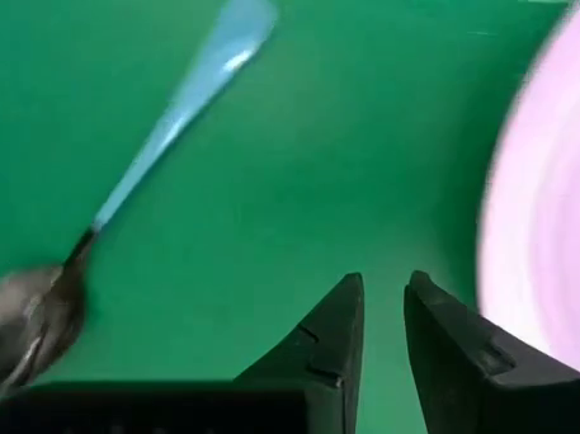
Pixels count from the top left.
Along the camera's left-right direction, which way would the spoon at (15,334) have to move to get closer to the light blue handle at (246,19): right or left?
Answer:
right
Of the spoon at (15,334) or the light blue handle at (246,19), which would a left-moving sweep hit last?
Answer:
the spoon
